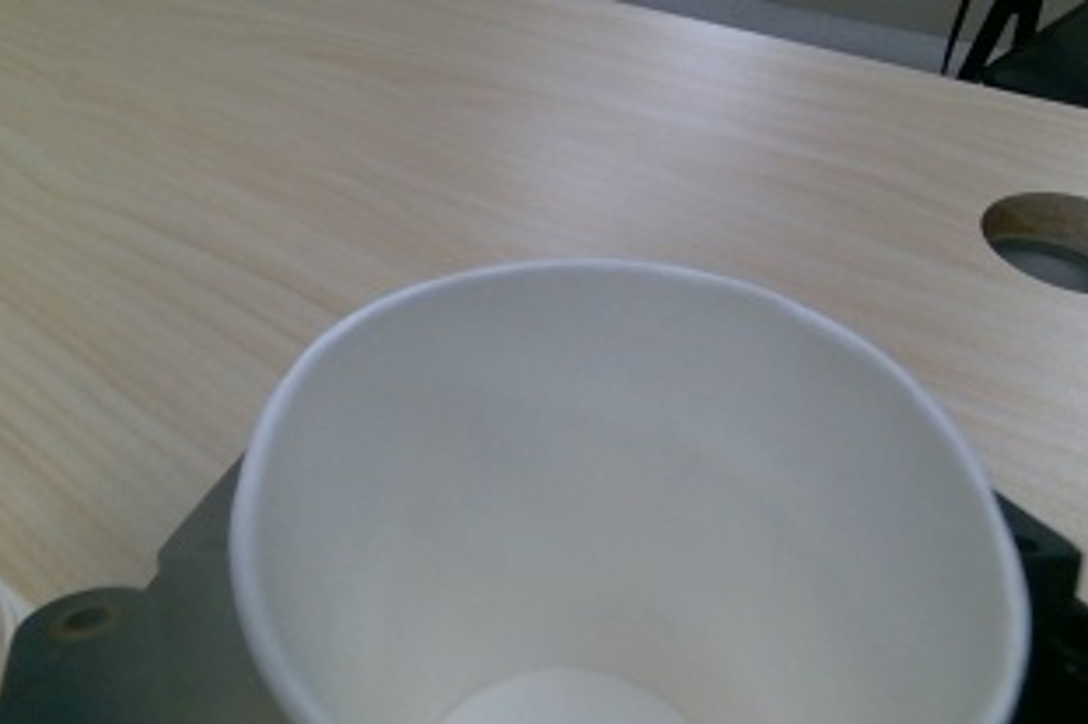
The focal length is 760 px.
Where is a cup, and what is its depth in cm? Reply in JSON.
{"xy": [631, 592], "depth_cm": 11.5}
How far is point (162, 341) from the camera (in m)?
0.209
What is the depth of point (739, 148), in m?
0.260
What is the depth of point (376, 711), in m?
0.096
